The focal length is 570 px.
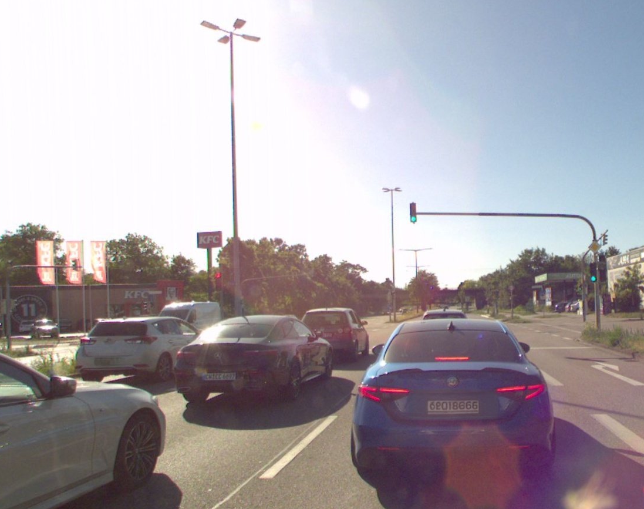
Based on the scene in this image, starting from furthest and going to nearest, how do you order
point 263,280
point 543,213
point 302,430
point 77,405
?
point 263,280
point 543,213
point 302,430
point 77,405

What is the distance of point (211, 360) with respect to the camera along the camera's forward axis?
30.3 feet

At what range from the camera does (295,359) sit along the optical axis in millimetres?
10151

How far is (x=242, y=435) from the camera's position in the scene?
708cm

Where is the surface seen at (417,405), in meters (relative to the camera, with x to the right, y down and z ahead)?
(0.81, 1.23, 4.57)

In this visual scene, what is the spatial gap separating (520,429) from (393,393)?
1084 millimetres

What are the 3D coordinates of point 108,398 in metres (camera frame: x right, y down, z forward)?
(-1.67, 1.18, 5.07)

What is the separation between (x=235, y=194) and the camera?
91.4ft

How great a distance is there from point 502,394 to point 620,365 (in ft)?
35.8

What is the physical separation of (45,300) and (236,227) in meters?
56.5

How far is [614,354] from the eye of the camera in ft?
52.3

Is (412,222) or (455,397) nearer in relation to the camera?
(455,397)

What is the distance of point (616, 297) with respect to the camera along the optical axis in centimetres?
4987

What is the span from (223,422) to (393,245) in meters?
54.5

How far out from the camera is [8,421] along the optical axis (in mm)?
3972

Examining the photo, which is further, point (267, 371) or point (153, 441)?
point (267, 371)

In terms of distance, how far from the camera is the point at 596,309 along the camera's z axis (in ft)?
187

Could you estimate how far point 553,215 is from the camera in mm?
23391

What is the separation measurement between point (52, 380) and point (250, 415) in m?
4.36

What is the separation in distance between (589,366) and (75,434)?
41.1 feet

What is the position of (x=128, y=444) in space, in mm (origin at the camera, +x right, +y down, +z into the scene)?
(-1592, 1637, 5270)

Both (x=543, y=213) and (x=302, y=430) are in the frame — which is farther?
(x=543, y=213)

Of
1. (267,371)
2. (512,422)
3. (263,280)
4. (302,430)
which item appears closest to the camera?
(512,422)
